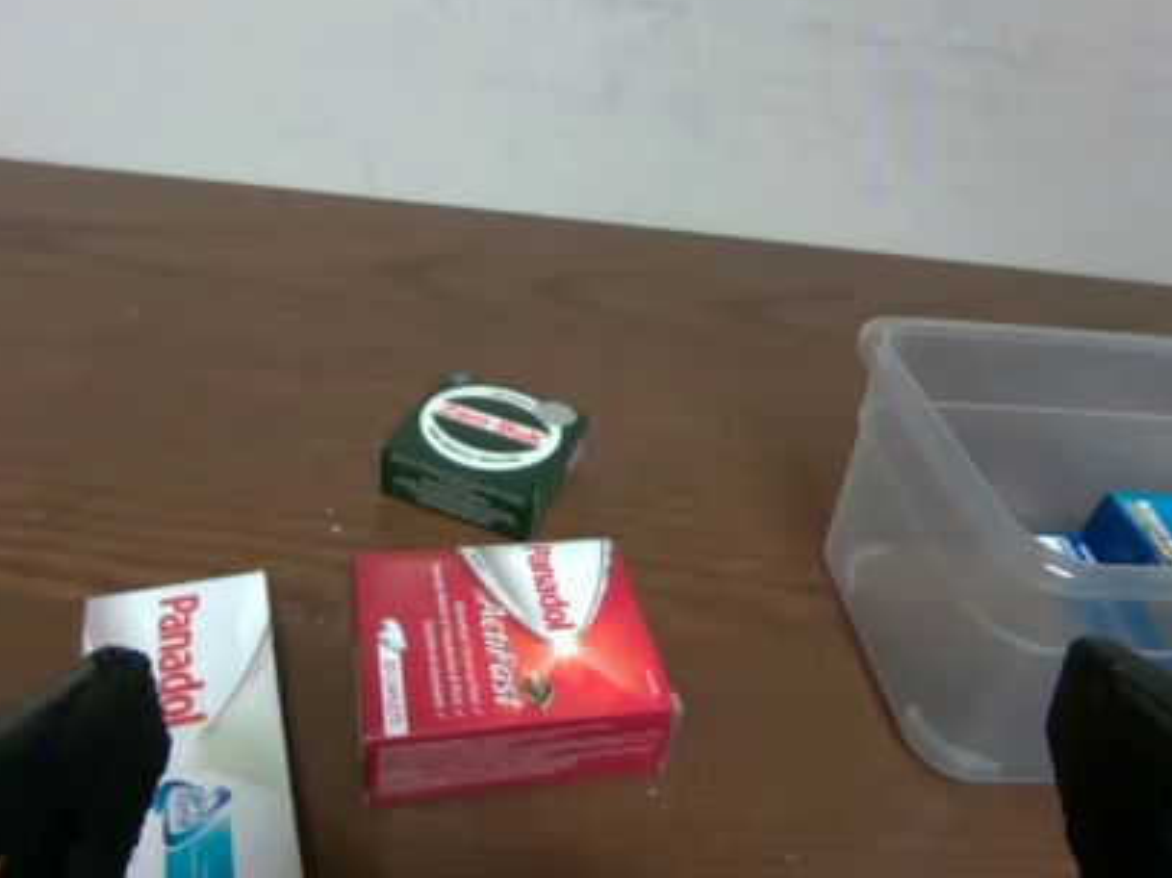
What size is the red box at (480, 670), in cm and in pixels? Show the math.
Physical size ≈ 8.5 cm
Edge pixels: (361, 678), (658, 659)
Size in the image = √((658 - 361)² + (678 - 659)²) = 298 px
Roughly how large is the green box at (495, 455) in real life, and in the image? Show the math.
Physical size ≈ 6.9 cm
Edge pixels: (399, 421), (565, 480)
Size in the image = √((565 - 399)² + (480 - 421)²) = 176 px
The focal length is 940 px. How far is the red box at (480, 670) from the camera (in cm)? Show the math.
Distance from the camera = focal length · physical size / size in the image = 940 · 8.5 / 298 = 26.8 cm
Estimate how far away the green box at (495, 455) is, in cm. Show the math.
Distance from the camera = focal length · physical size / size in the image = 940 · 6.9 / 176 = 36.9 cm
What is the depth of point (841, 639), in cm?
33.7
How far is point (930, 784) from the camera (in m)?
0.289
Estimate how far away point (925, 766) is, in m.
0.296
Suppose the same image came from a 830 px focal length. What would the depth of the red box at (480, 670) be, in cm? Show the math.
Distance from the camera = focal length · physical size / size in the image = 830 · 8.5 / 298 = 23.7 cm
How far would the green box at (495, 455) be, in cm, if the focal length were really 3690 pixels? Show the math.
Distance from the camera = focal length · physical size / size in the image = 3690 · 6.9 / 176 = 144.7 cm
